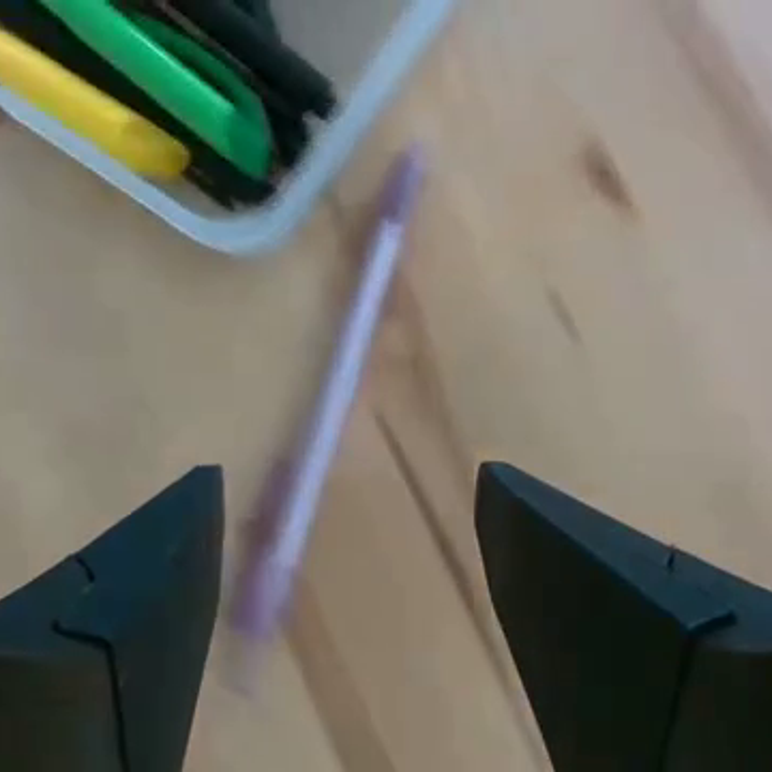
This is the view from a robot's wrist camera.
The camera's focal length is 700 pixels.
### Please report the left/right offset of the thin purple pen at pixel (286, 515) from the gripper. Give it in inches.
0.5 inches left

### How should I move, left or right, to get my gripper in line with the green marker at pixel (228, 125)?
Left

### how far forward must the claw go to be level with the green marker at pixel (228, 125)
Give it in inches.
3.6 inches

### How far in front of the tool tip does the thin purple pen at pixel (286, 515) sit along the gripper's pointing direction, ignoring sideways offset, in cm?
5.5 centimeters

